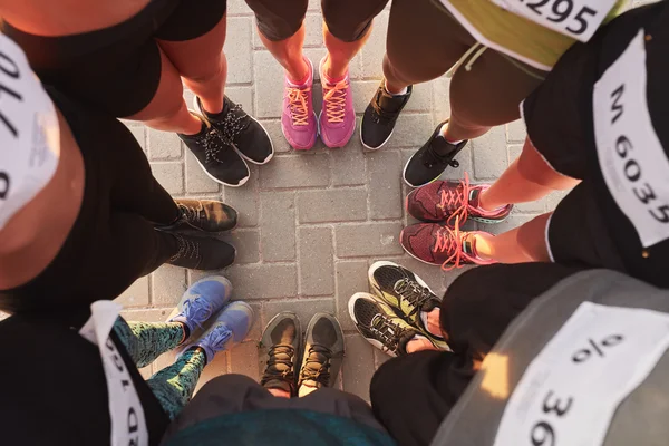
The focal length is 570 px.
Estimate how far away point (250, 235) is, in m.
1.43
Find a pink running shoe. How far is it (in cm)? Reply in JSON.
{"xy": [337, 110], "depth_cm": 141.2}
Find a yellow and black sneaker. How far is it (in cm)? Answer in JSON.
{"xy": [406, 296], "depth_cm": 137.0}
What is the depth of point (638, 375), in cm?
63.9
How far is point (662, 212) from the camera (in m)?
0.73
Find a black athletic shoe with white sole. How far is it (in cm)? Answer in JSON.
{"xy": [241, 131], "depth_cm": 138.0}
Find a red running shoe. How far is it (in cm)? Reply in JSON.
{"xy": [452, 203], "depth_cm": 141.4}
